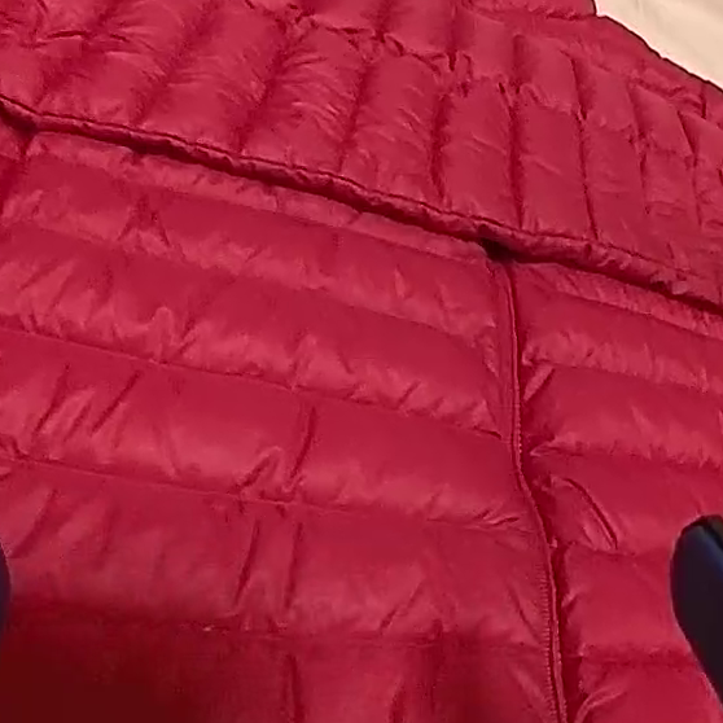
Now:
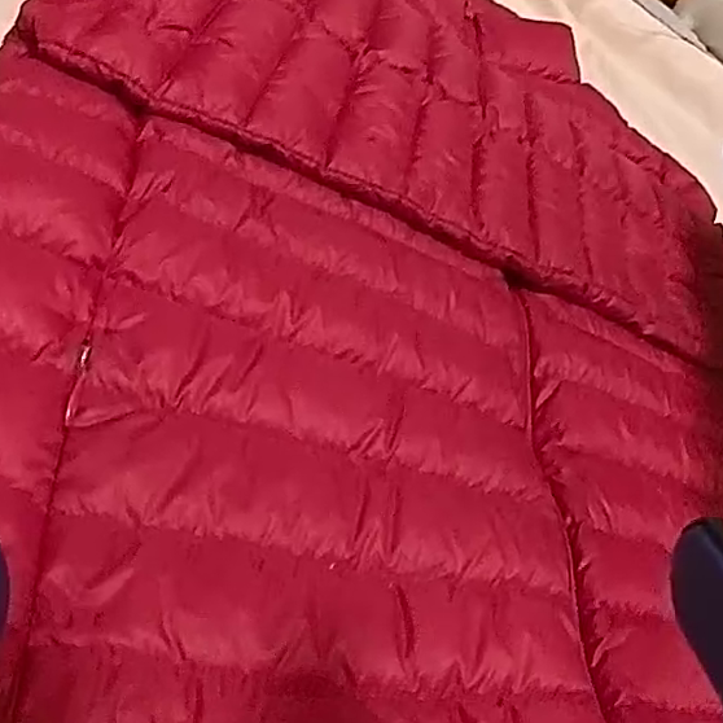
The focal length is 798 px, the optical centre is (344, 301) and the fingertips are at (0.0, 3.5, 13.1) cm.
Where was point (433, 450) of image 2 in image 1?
[352, 475]
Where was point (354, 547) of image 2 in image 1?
[235, 605]
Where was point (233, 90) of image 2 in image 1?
[127, 88]
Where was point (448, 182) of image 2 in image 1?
[398, 149]
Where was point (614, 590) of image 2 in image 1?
[612, 627]
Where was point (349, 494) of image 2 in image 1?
[232, 540]
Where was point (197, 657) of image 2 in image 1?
out of view
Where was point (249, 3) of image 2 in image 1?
out of view
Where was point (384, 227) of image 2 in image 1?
[318, 213]
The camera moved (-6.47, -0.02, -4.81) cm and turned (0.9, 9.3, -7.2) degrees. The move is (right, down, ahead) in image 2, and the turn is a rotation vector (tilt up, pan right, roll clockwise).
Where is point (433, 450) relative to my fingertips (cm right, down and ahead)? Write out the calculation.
Match in image 1: (352, 475)
Lens distortion: small
Corrected for the turn = (352, 475) rotated by (-0.9, -9.3, 7.2) degrees = (198, 482)
Shift in x = 198 - 433 = -235 px
Pixels from centre = 198 - 344 = -146 px
Depth = (focal length · move right - pixels from centre · move ahead) / shift = (798 · (-6.47) - (-146) · (-4.81)) / (-235) = (-5163.06 - 702.26) / (-235) = -5865.32 / (-235) = 25.0 cm
Right of the camera = (x - centre x) · depth / focal length = (433 - 344) · 25.0 / 798 = 2.8 cm
Down from the camera = (y - centre y) · depth / focal length = (450 - 301) · 25.0 / 798 = 4.7 cm
From the fingertips = (right, down, depth) - fingertips = (2.8, 4.7, 25.0) - (0.0, 3.5, 13.1) = (2.8, 1.2, 11.9) cm
Between the fingers? no
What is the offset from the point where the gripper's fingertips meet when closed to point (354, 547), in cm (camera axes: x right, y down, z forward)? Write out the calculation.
Match in image 1: (235, 605)
Lens distortion: significant, but it mostly cancels in the depth
Corrected for the turn = (235, 605) rotated by (-0.9, -9.3, 7.2) degrees = (57, 607)
Shift in x = 57 - 354 = -297 px
Pixels from centre = 57 - 344 = -287 px
Depth = (focal length · move right - pixels from centre · move ahead) / shift = (798 · (-6.47) - (-287) · (-4.81)) / (-297) = (-5163.06 - 1380.47) / (-297) = -6543.53 / (-297) = 22.0 cm
Right of the camera ≈ 0.3 cm
Down from the camera ≈ 7.0 cm
From the fingertips = (right, down, depth) - fingertips = (0.3, 7.0, 22.0) - (0.0, 3.5, 13.1) = (0.3, 3.5, 8.9) cm
Between the fingers? no
